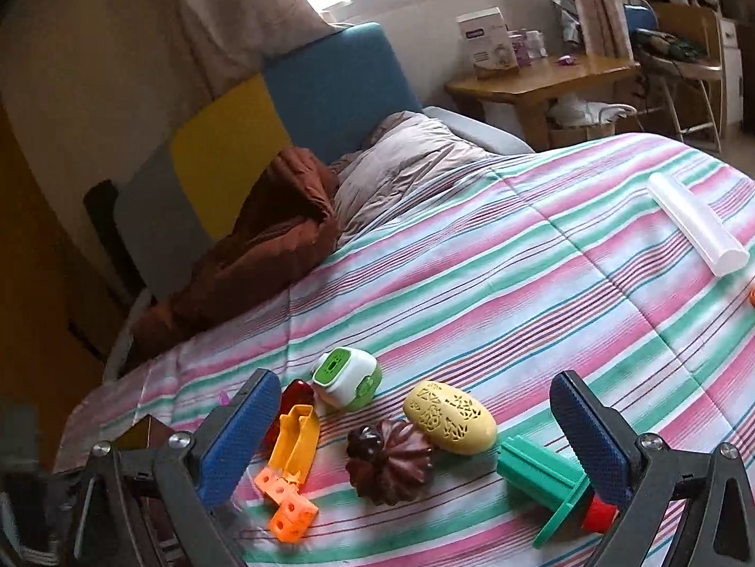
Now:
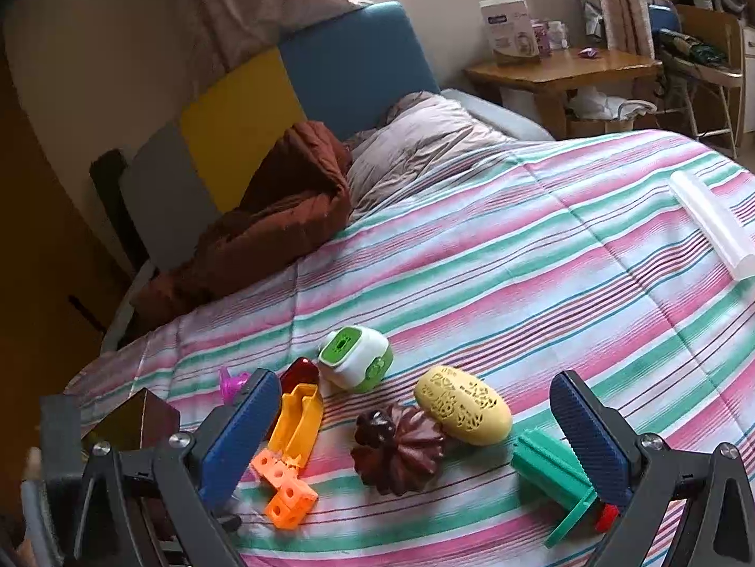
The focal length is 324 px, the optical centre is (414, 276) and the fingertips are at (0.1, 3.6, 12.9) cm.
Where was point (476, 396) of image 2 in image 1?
[461, 408]
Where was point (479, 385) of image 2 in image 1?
[463, 398]
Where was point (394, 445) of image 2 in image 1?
[384, 457]
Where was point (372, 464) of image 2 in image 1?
[364, 476]
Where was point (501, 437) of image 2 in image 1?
[486, 446]
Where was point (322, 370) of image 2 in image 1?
[317, 391]
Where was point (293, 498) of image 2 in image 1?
[294, 512]
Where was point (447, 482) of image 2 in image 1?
[438, 491]
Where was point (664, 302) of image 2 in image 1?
[645, 305]
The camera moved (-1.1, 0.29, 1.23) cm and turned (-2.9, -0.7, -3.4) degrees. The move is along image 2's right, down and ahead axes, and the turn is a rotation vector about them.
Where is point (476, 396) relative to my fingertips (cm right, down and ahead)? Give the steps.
Match in image 1: (461, 408)
Lens distortion: too large to triangulate
Depth by eye ≈ 19.8 cm
Right of the camera ≈ 4.0 cm
Down from the camera ≈ 7.8 cm
From the fingertips = (right, down, depth) - fingertips = (4.0, 7.8, 19.8) - (0.1, 3.6, 12.9) = (3.9, 4.2, 6.9) cm
Is that point where the fingertips would close? no
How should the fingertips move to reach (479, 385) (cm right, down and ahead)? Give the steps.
Match in image 1: (463, 398)
Lens distortion: small
Corrected for the turn = (463, 398) rotated by (2.9, 0.7, 3.4) degrees = (459, 383)
Shift in x = 459 - 479 = -20 px
Pixels from centre = 459 - 414 = 45 px
Depth = (focal length * move right - pixels from centre * move ahead) / shift = (324 * (-1.1) - 45 * 1.23) / (-20) = (-356.4 - 55.35) / (-20) = -411.75 / (-20) = 20.6 cm
Right of the camera ≈ 4.3 cm
Down from the camera ≈ 7.4 cm
From the fingertips = (right, down, depth) - fingertips = (4.3, 7.4, 20.6) - (0.1, 3.6, 12.9) = (4.2, 3.8, 7.7) cm
Is that point where the fingertips would close? no
